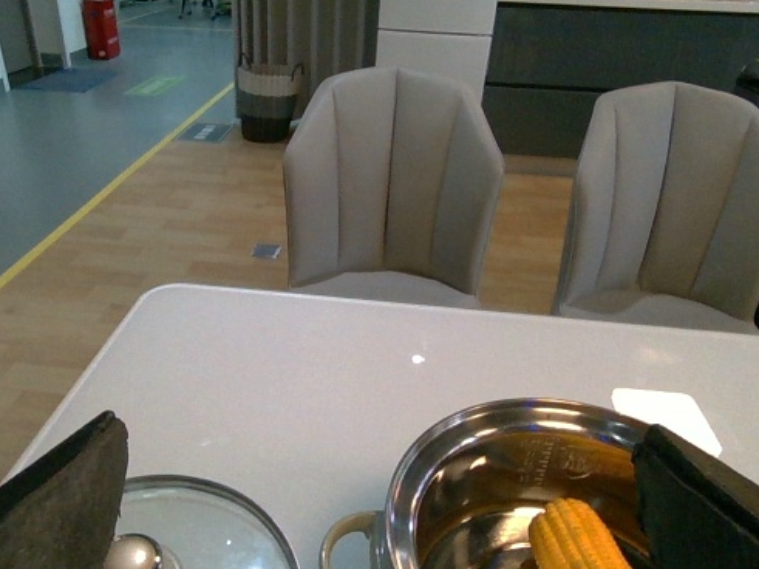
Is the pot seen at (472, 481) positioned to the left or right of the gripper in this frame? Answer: right
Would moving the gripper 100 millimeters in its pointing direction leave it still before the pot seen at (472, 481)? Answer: yes
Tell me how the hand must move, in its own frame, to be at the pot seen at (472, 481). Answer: 97 millimeters right, 249 millimeters down and 234 millimeters forward
